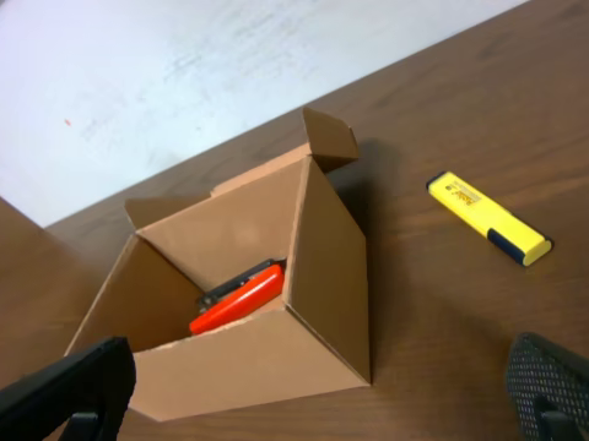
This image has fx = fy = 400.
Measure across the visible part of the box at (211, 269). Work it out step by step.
Physical span ≈ 21.8 cm
Edges: (99, 289), (365, 243)
Span in the image = √((365 - 99)² + (289 - 243)²) = 270 px
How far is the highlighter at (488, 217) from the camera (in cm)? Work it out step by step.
Physical span ≈ 2.5 cm
Edges: (478, 231), (498, 204)
Span in the image = √((498 - 478)² + (231 - 204)²) = 34 px
Distance = focal length · physical span / span in the image = 400 · 2.5 / 34 = 29.4 cm
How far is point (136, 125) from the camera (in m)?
0.72
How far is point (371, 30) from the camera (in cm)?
54.5
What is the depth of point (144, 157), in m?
0.77
